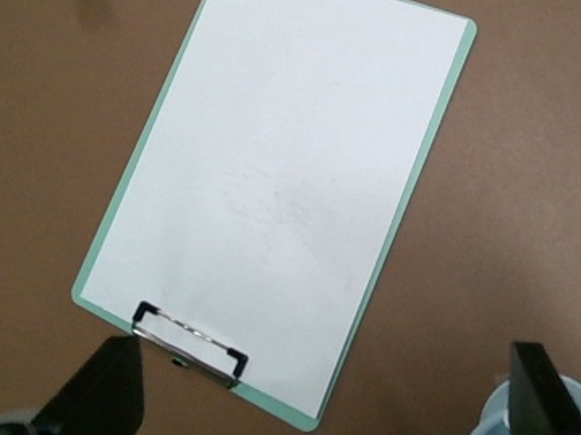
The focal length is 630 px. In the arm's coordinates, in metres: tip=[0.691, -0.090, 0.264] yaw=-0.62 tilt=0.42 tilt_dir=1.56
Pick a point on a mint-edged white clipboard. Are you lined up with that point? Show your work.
Mint-edged white clipboard: pixel (262, 196)
Going straight down, the gripper lands at: (453, 303)
Error right in the picture ≈ -0.138 m
Error up in the picture ≈ 0.076 m
Picture right, in the arm's axes = (cos(yaw), sin(yaw)) = (cos(-0.62), sin(-0.62)) = (0.814, -0.581)
Picture up, in the arm's axes = (-sin(yaw), cos(yaw)) = (0.581, 0.814)
Move = error right × picture right + error up × picture up = -0.138 × (0.814, -0.581) + 0.076 × (0.581, 0.814) = (-0.068, 0.142) m
Goal = tip + move = (0.691, -0.090) + (-0.068, 0.142) = (0.623, 0.052) m
Length of the move = √((-0.068)² + 0.142²) = 0.157 m
Lined up (within 0.02 m)? 0.157 ≥ 0.02, so no
